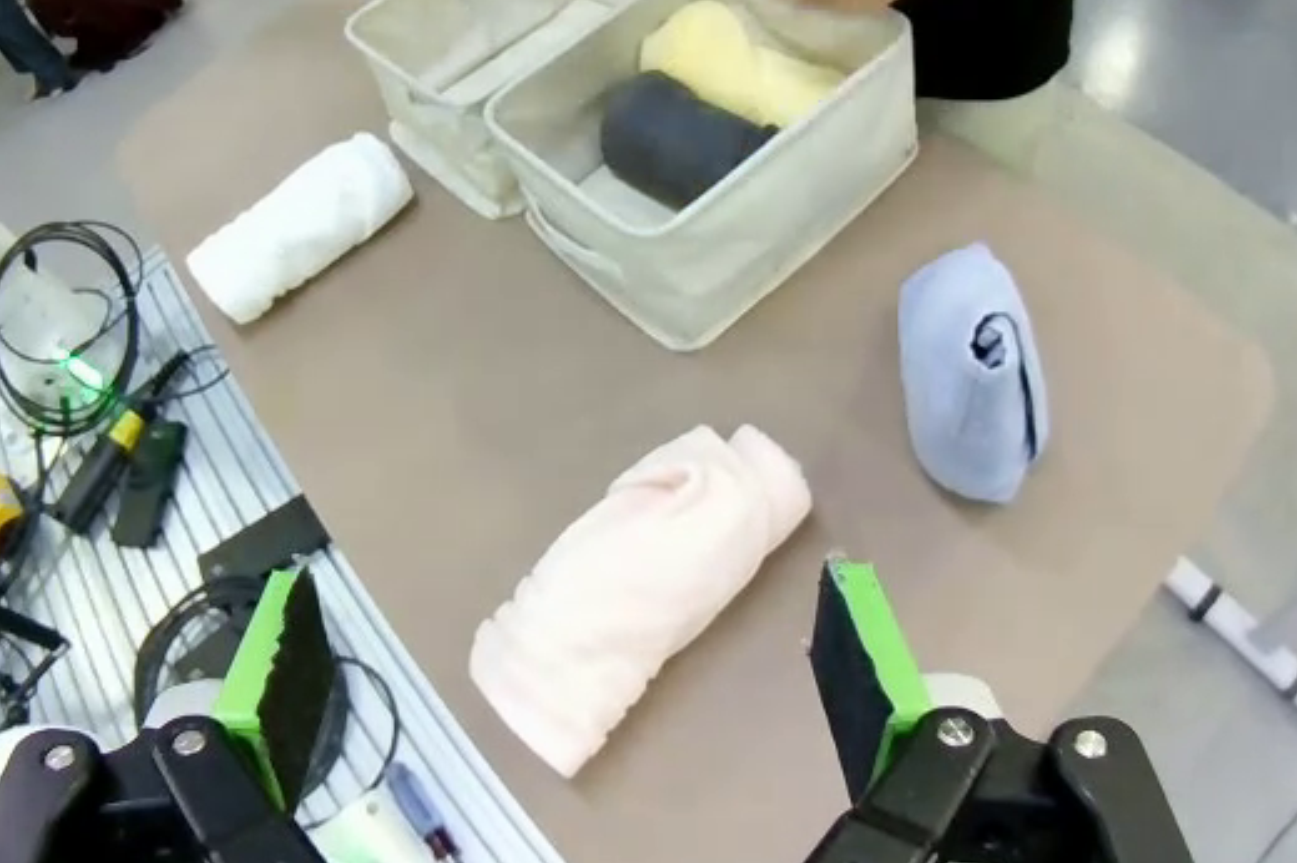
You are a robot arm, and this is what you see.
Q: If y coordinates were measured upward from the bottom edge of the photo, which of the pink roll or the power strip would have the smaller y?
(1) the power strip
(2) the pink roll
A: (2) the pink roll
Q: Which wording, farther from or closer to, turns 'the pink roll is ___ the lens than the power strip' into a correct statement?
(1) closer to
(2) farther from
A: (1) closer to
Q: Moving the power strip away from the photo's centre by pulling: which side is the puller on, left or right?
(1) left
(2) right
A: (1) left
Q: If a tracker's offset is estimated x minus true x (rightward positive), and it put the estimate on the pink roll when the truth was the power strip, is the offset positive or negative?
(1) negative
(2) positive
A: (2) positive
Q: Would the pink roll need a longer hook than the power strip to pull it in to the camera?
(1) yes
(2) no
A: (2) no
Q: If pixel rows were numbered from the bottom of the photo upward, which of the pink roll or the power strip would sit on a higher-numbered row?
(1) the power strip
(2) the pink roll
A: (1) the power strip
